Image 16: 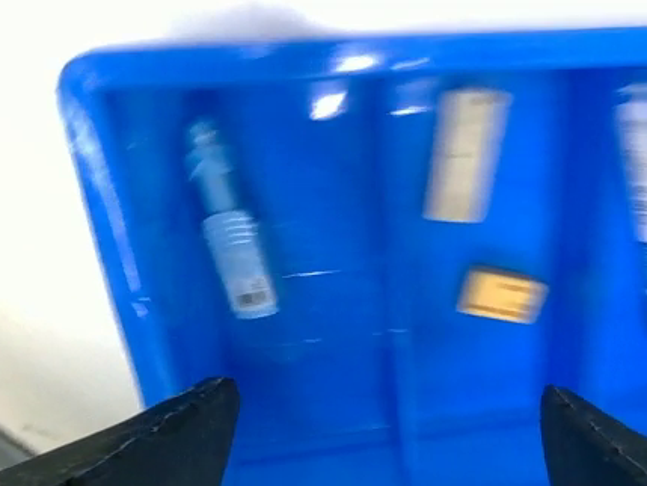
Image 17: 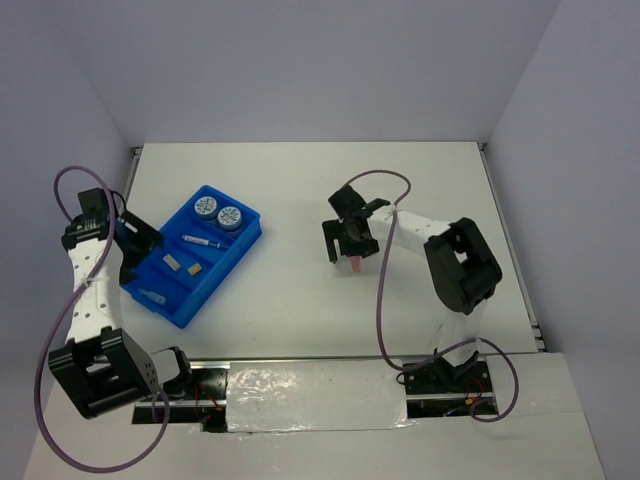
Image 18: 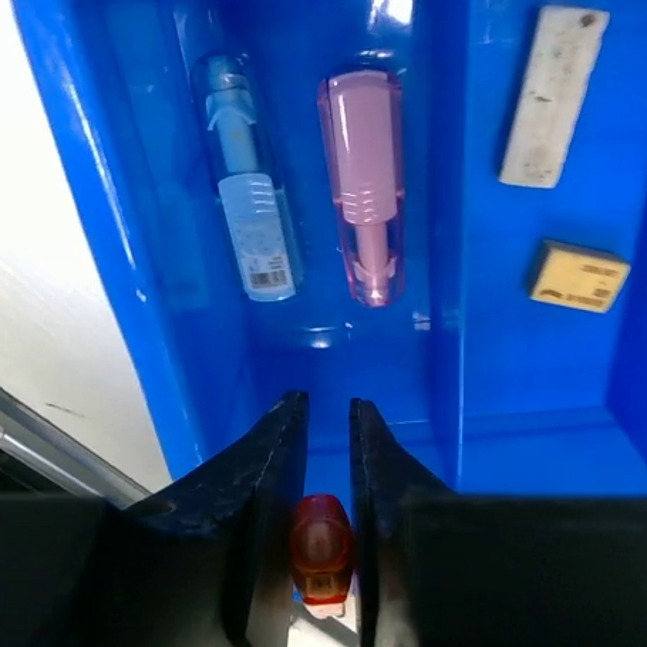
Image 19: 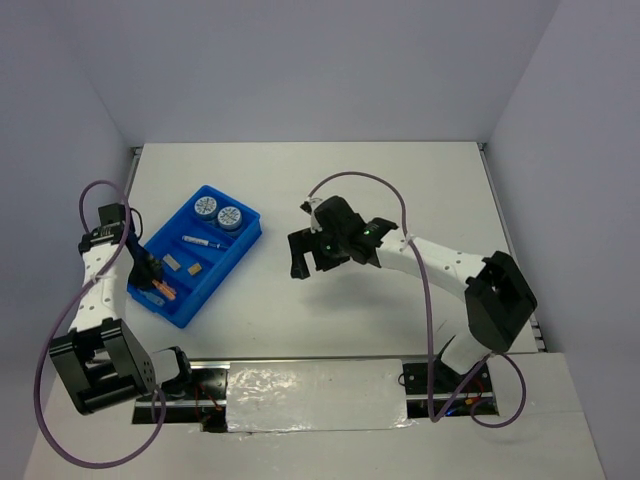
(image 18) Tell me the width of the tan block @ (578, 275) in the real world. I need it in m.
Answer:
about 0.023 metres
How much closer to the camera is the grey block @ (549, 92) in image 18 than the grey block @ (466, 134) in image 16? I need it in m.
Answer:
0.072 metres
